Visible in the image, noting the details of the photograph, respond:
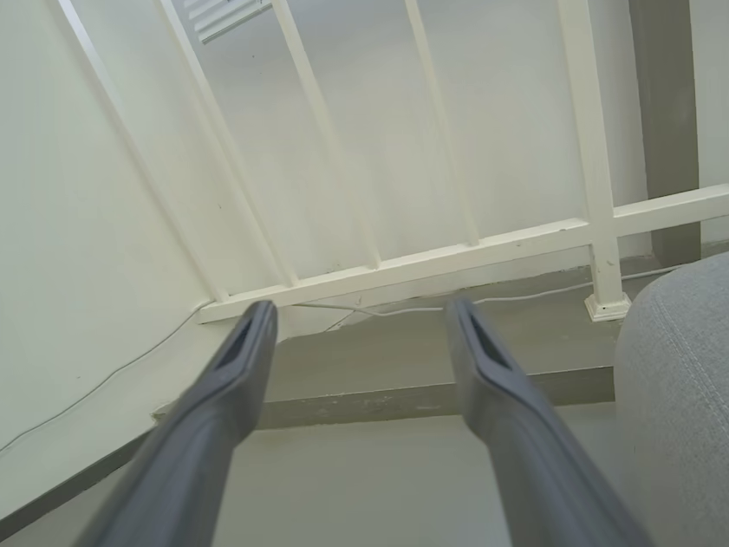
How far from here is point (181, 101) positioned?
0.878 meters

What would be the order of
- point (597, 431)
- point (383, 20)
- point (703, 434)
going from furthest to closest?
point (383, 20)
point (597, 431)
point (703, 434)

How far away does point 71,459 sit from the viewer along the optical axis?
89.2cm

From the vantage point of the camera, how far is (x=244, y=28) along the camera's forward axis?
894 mm

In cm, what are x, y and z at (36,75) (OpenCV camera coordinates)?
(-61.4, -37.2, 74.5)

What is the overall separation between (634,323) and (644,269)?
0.522m

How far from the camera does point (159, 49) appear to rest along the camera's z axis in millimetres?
838

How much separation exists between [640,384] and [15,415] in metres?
1.081

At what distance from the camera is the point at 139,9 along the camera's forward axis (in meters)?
0.807

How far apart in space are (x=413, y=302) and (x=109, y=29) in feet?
2.827

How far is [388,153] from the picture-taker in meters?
0.957

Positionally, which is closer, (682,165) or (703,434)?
(703,434)

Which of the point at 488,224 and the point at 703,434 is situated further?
the point at 488,224

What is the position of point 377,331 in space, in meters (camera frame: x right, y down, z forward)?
(0.030, 0.136, 0.975)

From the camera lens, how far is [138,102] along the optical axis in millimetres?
835

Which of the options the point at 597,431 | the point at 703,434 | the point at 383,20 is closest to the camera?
the point at 703,434

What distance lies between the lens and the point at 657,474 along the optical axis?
33.1 centimetres

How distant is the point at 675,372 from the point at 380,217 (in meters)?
0.760

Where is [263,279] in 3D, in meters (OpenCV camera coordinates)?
(-0.253, 0.017, 1.050)

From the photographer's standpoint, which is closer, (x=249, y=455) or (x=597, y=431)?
(x=597, y=431)

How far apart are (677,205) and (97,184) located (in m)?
1.035

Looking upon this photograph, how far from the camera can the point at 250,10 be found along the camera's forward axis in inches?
32.74

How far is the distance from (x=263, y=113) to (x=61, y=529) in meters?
1.001
